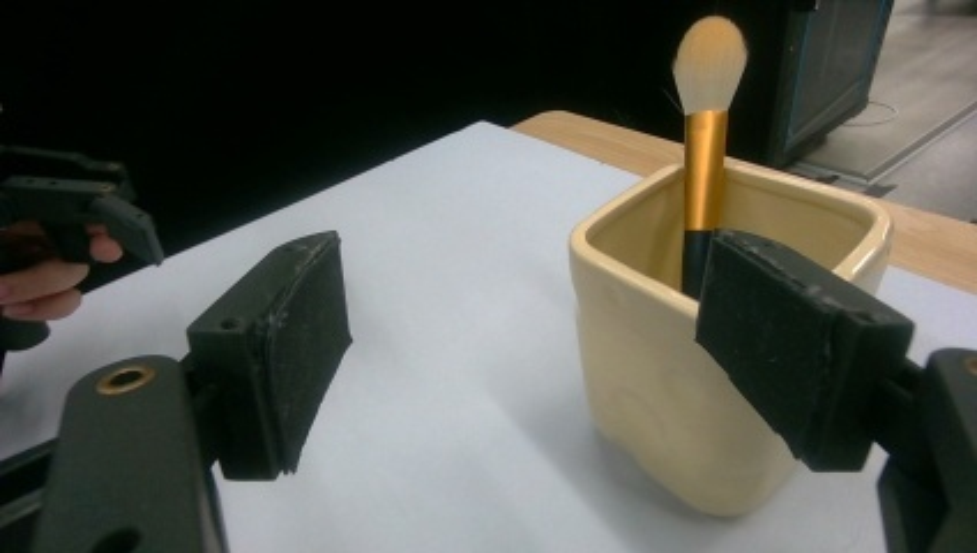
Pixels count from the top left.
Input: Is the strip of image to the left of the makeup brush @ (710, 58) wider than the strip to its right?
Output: Yes.
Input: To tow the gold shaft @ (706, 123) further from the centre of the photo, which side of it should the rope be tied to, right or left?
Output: Right.
